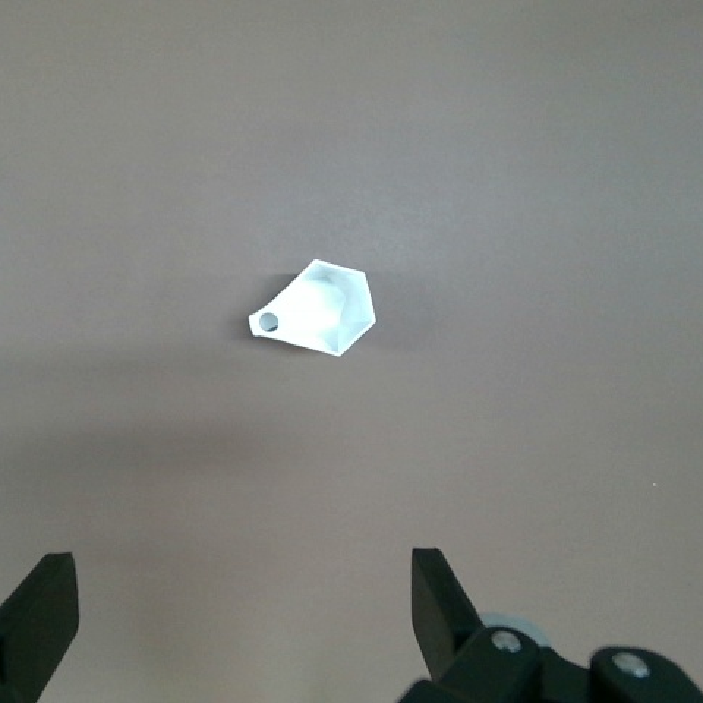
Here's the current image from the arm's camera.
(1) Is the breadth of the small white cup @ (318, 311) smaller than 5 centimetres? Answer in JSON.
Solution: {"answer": false}
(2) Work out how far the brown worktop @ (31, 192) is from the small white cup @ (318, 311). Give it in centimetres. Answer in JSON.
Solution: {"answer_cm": 31.8}
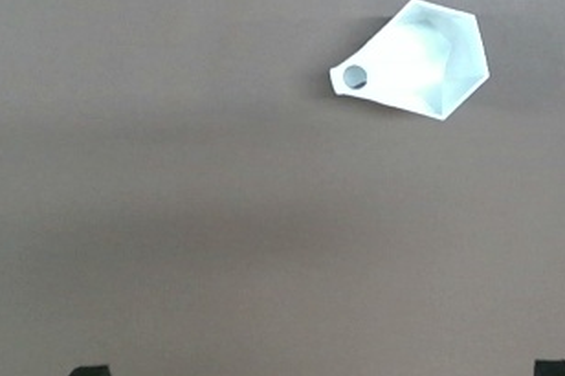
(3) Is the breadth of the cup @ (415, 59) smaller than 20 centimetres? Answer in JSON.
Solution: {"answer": true}
